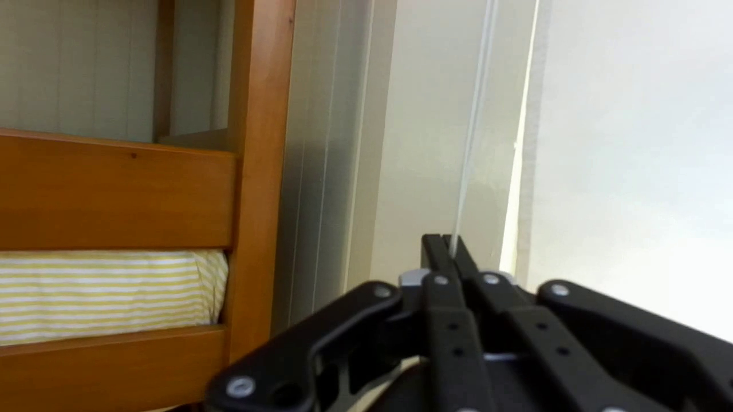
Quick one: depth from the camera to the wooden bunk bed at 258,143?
about 408 millimetres

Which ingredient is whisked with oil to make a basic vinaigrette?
Vinegar

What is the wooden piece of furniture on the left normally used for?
Sleeping on

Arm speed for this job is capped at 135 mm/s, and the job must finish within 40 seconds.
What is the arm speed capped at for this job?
The arm speed is capped at 135 mm/s.

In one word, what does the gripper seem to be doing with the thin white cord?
Pulling

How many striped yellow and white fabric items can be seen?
Just one

